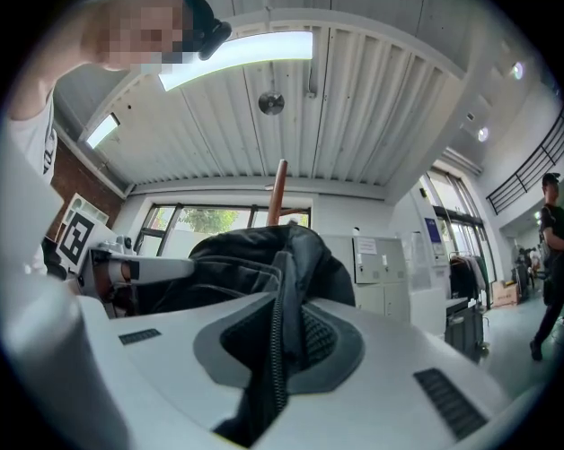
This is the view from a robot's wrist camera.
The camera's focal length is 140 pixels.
What is the distance between the camera and the point at 293,157 (m)?
Answer: about 1.70 m
Looking at this photo, what's the depth of the point at 407,243 (m)?
Answer: about 1.22 m
How far is the point at 293,157 located from the point at 231,172 (m)?
Answer: about 1.05 m
